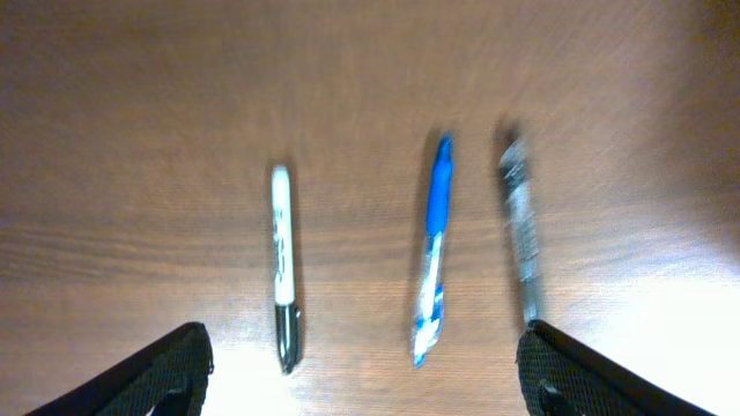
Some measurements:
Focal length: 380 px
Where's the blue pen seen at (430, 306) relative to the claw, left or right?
Pretty sure it's right.

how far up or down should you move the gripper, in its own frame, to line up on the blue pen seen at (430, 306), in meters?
It's 0.085 meters down in the gripper's frame.

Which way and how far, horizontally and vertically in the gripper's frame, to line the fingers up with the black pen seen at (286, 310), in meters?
Move 0.054 meters left and 0.091 meters down.

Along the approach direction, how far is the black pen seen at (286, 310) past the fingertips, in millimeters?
The black pen seen at (286, 310): 115 millimeters.

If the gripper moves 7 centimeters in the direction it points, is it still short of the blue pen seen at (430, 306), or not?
Yes.

